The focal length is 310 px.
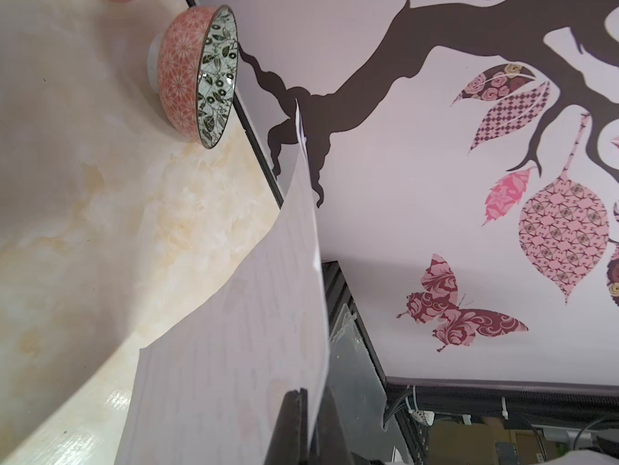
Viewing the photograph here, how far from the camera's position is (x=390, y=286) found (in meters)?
0.55

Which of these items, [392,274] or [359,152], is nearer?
[359,152]

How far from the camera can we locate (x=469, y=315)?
0.51 metres

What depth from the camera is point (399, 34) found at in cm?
37.7

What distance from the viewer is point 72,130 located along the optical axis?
22.7 centimetres

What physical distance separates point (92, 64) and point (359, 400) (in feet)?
1.87

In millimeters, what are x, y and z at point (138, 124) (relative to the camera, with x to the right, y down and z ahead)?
(-157, -93, 278)

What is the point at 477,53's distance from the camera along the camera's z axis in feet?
1.18

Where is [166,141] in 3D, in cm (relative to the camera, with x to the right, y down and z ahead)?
(-14.2, -8.4, 30.1)

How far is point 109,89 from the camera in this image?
26.0 centimetres

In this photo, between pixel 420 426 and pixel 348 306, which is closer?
pixel 348 306

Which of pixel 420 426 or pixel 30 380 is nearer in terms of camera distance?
pixel 30 380

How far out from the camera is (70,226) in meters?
0.21

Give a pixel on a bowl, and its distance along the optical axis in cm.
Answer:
(193, 68), 25.2 cm

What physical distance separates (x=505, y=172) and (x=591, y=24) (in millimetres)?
152

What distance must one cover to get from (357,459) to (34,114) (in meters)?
0.35

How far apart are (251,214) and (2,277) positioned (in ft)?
0.81

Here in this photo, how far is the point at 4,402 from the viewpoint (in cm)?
16.7
